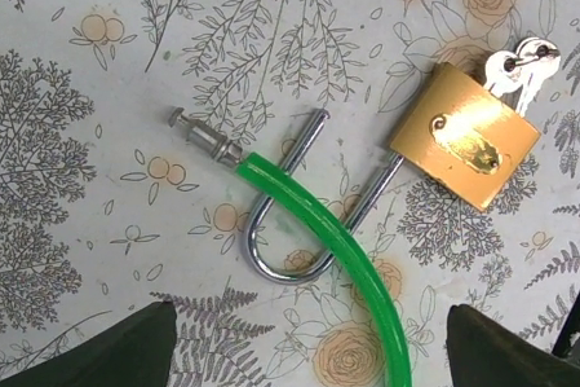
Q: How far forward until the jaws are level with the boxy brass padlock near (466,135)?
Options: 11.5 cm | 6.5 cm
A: 11.5 cm
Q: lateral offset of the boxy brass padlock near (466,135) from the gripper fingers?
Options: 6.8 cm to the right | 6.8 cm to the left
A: 6.8 cm to the right
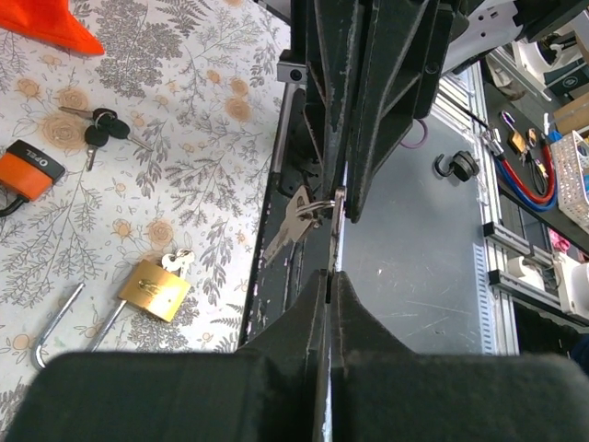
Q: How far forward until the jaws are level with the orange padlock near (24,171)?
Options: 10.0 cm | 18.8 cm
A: 18.8 cm
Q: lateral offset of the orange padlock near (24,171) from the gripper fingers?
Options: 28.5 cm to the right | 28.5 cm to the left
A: 28.5 cm to the left
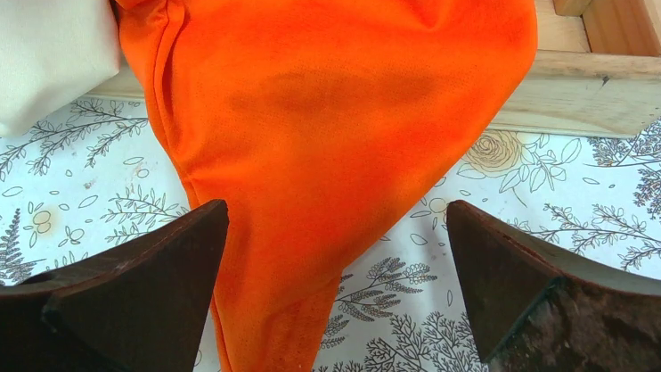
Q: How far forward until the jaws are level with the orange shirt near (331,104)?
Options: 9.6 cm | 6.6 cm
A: 6.6 cm
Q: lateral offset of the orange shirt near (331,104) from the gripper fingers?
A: 0.3 cm to the left
